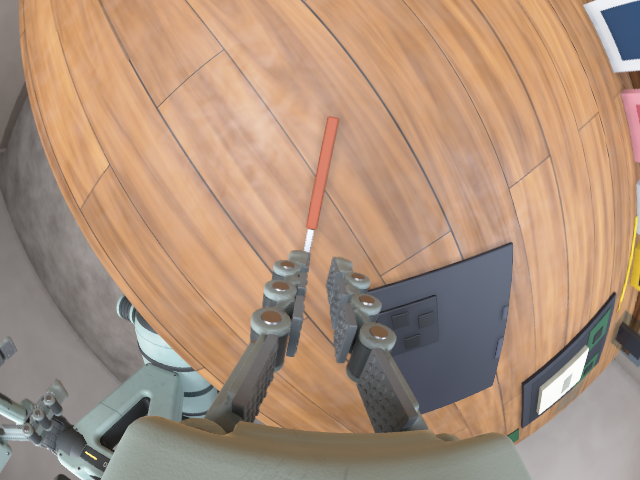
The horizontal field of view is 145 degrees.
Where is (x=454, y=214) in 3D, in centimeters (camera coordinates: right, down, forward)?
(18.5, -3.5, 31.3)

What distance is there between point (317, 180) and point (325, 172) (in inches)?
0.53

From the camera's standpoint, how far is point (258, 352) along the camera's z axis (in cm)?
7.2

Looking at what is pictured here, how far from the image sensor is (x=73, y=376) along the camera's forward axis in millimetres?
1124

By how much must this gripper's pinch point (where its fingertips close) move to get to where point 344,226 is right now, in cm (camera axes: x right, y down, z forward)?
(3.2, -4.2, 17.0)

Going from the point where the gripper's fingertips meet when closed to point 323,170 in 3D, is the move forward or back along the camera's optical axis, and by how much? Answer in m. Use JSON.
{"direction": "forward", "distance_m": 0.142}

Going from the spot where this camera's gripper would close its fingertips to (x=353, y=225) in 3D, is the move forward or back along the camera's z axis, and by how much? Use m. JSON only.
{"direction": "forward", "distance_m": 0.170}

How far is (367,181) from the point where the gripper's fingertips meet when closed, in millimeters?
190

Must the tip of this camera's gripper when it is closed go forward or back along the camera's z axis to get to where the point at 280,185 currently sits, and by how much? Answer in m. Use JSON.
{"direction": "forward", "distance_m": 0.153}

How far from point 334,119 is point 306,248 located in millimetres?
163

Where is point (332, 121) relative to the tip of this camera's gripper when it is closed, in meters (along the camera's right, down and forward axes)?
(0.015, -0.163, 0.124)

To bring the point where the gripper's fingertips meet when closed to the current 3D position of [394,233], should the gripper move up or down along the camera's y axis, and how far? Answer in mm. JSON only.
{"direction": "up", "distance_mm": 34}

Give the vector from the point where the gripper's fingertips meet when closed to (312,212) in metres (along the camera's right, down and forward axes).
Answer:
(-0.008, -0.059, 0.158)

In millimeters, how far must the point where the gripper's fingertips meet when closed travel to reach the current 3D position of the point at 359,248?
188

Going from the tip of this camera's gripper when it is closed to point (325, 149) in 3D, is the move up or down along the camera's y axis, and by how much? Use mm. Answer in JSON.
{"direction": "up", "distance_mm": 131}

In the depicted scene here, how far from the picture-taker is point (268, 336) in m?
0.08

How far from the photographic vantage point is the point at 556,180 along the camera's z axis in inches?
11.55

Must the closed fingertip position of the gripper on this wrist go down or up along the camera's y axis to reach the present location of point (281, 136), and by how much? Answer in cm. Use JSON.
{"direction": "up", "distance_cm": 14.8}

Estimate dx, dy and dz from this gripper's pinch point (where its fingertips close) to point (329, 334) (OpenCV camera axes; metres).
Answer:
(0.015, 0.120, 0.224)
